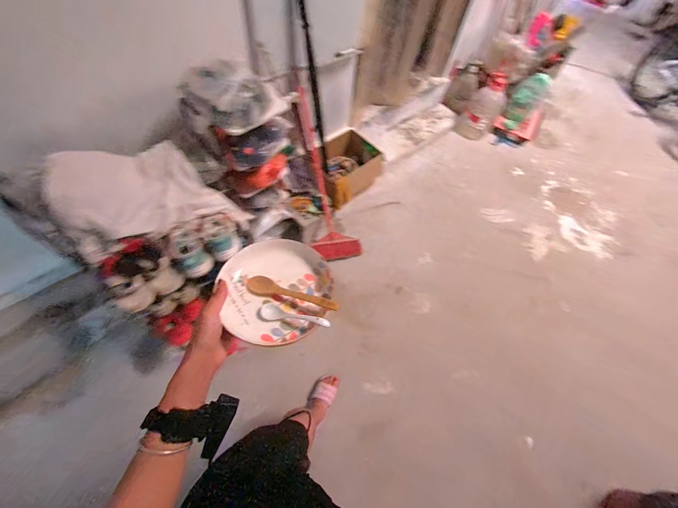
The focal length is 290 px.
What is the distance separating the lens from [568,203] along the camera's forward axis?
2.044 m

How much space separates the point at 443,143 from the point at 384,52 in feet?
2.502

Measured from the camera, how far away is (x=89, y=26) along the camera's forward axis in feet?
2.808

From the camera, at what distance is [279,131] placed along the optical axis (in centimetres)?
103.6

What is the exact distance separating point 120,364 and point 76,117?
42.72 inches

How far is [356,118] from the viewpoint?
1833 millimetres

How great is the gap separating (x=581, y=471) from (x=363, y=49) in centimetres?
228.4

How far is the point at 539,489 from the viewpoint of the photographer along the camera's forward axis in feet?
3.938

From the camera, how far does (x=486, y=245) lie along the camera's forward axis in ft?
6.243

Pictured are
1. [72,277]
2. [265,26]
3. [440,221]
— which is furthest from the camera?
[440,221]

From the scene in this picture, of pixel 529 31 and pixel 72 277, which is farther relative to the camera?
pixel 529 31

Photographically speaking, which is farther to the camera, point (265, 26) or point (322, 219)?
point (322, 219)

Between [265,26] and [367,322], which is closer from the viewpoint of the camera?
[265,26]

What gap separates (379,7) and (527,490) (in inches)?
89.88

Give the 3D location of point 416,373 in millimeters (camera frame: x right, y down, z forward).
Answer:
(385, 596, 1429)

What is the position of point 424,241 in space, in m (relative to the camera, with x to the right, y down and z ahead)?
(0.528, -0.080, 1.770)

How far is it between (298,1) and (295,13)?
0.127ft

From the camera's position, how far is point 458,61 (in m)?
2.097

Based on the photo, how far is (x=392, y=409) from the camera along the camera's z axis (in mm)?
1373

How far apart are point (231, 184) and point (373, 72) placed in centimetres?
116.9

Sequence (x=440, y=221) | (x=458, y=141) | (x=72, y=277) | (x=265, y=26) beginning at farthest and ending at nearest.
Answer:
(x=458, y=141), (x=440, y=221), (x=72, y=277), (x=265, y=26)

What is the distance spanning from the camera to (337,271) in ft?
5.111

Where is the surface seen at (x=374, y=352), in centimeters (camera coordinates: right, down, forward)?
(18.1, 50.7, 146.9)
